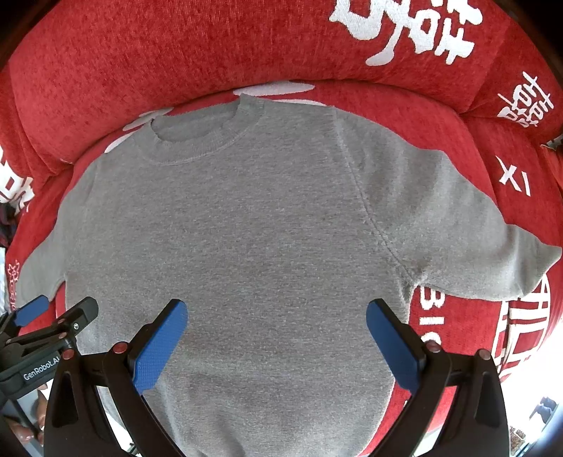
how far is the point at (247, 198) from the point at (194, 233) in real life
6.2 cm.
For this image, determine the depth of the point at (355, 222).
18.6 cm.
please estimate depth for the point at (321, 217)
19.0 cm.
